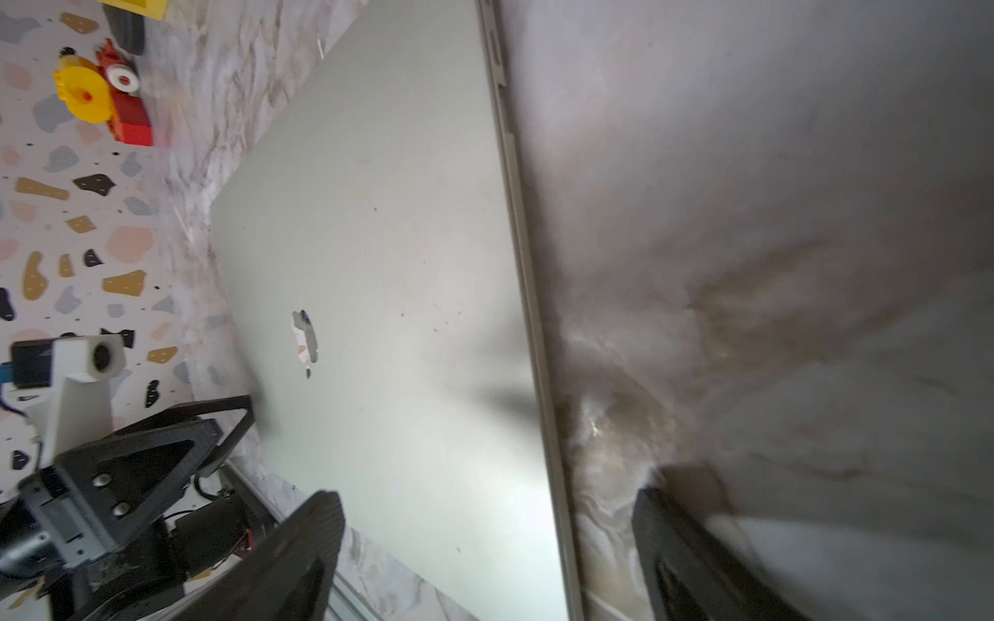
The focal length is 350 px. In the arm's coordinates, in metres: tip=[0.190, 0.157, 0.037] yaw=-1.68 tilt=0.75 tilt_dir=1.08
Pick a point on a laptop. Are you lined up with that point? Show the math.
Laptop: at (367, 214)
Spot straight below the gripper: (531, 472)
Error right in the image ≈ -0.080 m
Error up in the image ≈ 0.075 m
Image right, in the arm's axes = (cos(yaw), sin(yaw)) = (cos(-1.68), sin(-1.68)) = (-0.109, -0.994)
Image up, in the arm's axes = (-sin(yaw), cos(yaw)) = (0.994, -0.109)
Move = error right · image right + error up · image up = -0.080 · (-0.109, -0.994) + 0.075 · (0.994, -0.109) = (0.083, 0.071) m
Goal = tip + move = (0.190, 0.157) + (0.083, 0.071) = (0.273, 0.228) m
Length of the move = √(0.083² + 0.071²) = 0.109 m
Lined up (within 0.02 m)? 0.109 ≥ 0.02, so no
